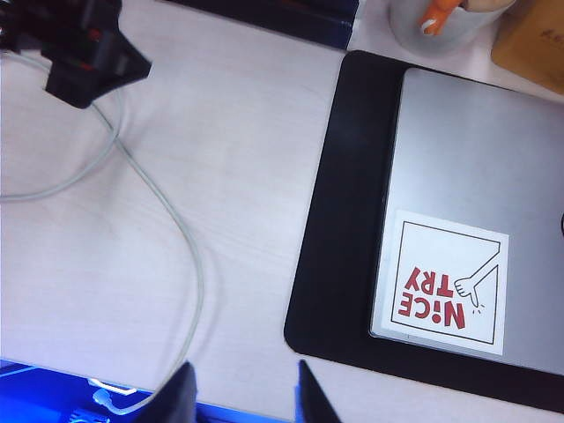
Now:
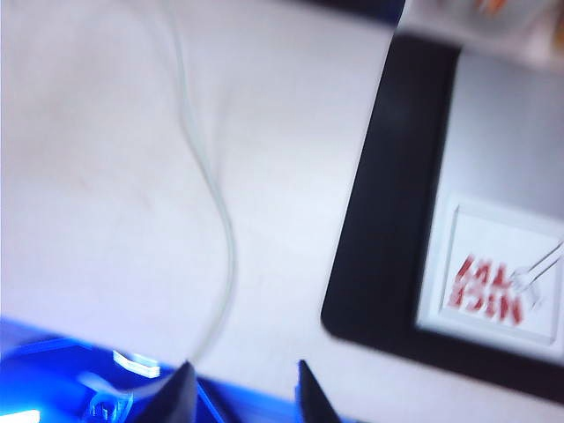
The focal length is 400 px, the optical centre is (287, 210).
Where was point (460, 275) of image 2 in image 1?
[408, 286]
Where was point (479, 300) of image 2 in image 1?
[426, 307]
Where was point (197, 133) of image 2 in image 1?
[158, 159]
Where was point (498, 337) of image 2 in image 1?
[443, 340]
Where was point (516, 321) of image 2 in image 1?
[460, 324]
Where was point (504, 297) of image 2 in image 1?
[449, 303]
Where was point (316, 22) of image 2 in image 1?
[270, 44]
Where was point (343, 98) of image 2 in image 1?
[297, 118]
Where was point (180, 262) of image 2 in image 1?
[146, 287]
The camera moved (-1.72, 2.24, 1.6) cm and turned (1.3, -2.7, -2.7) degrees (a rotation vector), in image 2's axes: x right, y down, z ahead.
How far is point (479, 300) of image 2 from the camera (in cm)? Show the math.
Same point in image 1: (426, 307)
Lens distortion: small
Without the rotation = (426, 307) rotated by (-1.3, 2.7, 2.7) degrees = (443, 326)
Shift in x = 443 - 479 = -36 px
Pixels from centre = 443 - 287 = 156 px
Depth = (focal length * move right - pixels from centre * move ahead) / shift = (400 * (-1.72) - 156 * 1.6) / (-36) = (-688 - 249.6) / (-36) = -937.6 / (-36) = 26.0 cm
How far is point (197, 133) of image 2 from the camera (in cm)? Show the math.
Same point in image 1: (158, 159)
Lens distortion: small
Without the rotation = (158, 159) rotated by (-1.3, 2.7, 2.7) degrees = (181, 163)
Shift in y = 163 - 133 = 30 px
Pixels from centre = 163 - 210 = -47 px
Depth = (focal length * move down - pixels from centre * move ahead) / shift = (400 * 2.24 - (-47) * 1.6) / 30 = (896 - (-75.2)) / 30 = 971.2 / 30 = 32.4 cm
